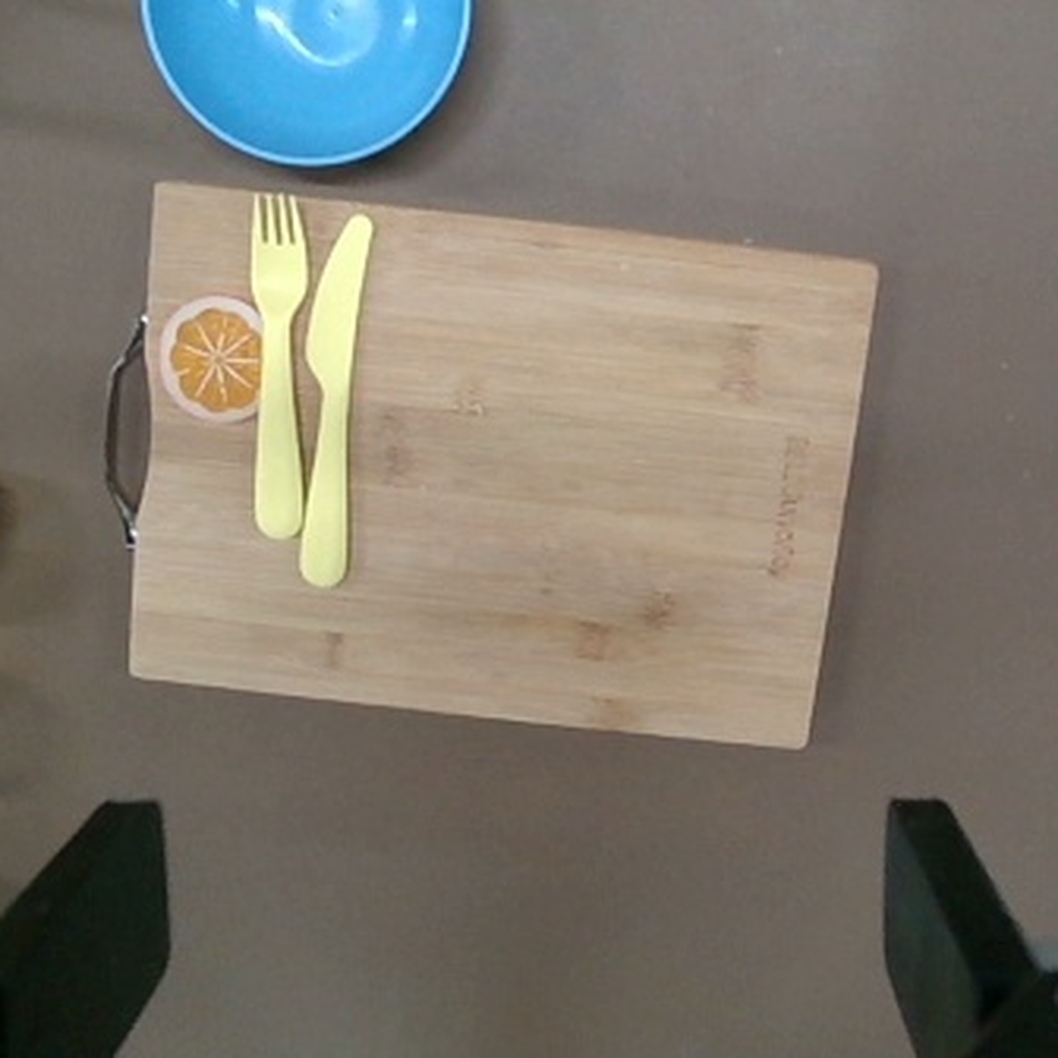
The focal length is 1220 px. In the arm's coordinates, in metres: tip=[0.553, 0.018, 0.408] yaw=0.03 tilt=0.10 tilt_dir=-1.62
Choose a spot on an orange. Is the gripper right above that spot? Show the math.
Orange: pixel (212, 335)
Where the gripper would land: (588, 336)
Error right in the picture ≈ -0.170 m
Error up in the picture ≈ 0.005 m
Picture right, in the arm's axes = (cos(yaw), sin(yaw)) = (cos(0.03), sin(0.03)) = (1.000, 0.030)
Picture up, in the arm's axes = (-sin(yaw), cos(yaw)) = (-0.030, 1.000)
Move = error right × picture right + error up × picture up = -0.170 × (1.000, 0.030) + 0.005 × (-0.030, 1.000) = (-0.170, 0.000) m
Target = tip + move = (0.553, 0.018) + (-0.170, 0.000) = (0.383, 0.018) m
Length of the move = √((-0.170)² + 0.000²) = 0.170 m
Lined up (within 0.02 m)? 0.170 ≥ 0.02, so no
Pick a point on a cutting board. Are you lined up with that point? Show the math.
Cutting board: pixel (606, 417)
Where the gripper would land: (588, 336)
Error right in the picture ≈ 0.008 m
Error up in the picture ≈ -0.037 m
Picture right, in the arm's axes = (cos(yaw), sin(yaw)) = (cos(0.03), sin(0.03)) = (1.000, 0.030)
Picture up, in the arm's axes = (-sin(yaw), cos(yaw)) = (-0.030, 1.000)
Move = error right × picture right + error up × picture up = 0.008 × (1.000, 0.030) + (-0.037) × (-0.030, 1.000) = (0.009, -0.037) m
Target = tip + move = (0.553, 0.018) + (0.009, -0.037) = (0.562, -0.019) m
Length of the move = √(0.009² + (-0.037)²) = 0.038 m
Lined up (within 0.02 m)? 0.038 ≥ 0.02, so no
